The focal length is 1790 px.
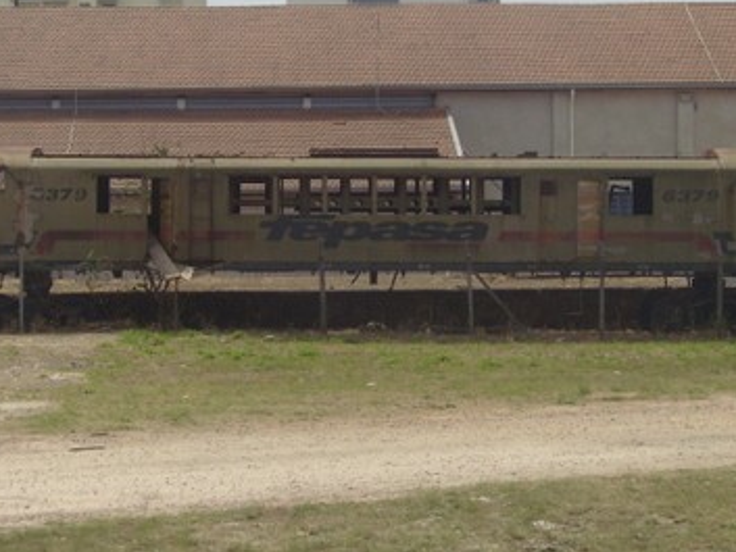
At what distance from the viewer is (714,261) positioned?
3316 centimetres

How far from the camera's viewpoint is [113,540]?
13.1m

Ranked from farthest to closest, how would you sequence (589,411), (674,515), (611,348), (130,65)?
(130,65), (611,348), (589,411), (674,515)

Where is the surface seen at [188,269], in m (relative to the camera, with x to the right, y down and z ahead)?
(-3.26, -0.11, 32.55)

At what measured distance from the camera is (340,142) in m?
47.0

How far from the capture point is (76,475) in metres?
16.0

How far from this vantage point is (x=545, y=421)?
66.3ft

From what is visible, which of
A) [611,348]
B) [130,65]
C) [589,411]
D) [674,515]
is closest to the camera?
[674,515]

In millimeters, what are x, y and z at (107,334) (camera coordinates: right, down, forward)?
(-4588, 1029, 31476)

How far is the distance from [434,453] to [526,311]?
16.2m

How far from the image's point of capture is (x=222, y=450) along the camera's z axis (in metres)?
17.7

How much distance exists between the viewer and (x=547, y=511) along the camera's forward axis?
14.3 m

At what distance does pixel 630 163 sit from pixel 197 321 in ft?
28.0

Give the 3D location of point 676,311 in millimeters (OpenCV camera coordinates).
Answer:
(5778, 660, 33830)

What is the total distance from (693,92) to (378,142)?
8787 mm

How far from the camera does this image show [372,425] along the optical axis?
19.9m

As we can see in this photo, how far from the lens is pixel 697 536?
1363cm

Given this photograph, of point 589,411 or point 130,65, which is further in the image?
point 130,65

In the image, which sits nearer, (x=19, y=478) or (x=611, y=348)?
(x=19, y=478)

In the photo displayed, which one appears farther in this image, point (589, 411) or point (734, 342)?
point (734, 342)

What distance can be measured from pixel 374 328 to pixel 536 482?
1702cm

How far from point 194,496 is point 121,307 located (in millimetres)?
18838

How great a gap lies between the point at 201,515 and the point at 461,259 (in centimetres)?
1906
